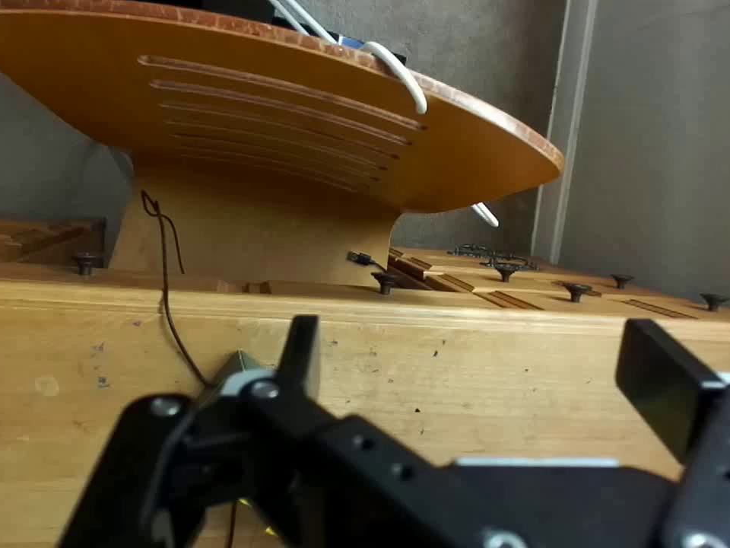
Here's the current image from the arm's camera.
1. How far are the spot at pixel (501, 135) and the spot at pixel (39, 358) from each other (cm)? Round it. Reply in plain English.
About 37 cm apart.
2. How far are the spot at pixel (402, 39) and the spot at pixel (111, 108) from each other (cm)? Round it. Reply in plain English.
About 95 cm apart.
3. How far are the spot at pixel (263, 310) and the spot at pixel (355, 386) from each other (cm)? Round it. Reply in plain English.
About 10 cm apart.
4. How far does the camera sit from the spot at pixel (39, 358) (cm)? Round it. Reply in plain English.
Around 40 cm.
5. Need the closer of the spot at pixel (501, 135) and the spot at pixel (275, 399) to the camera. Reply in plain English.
That's the spot at pixel (275, 399).
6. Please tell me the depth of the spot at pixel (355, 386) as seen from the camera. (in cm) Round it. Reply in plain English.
Its depth is about 45 cm.
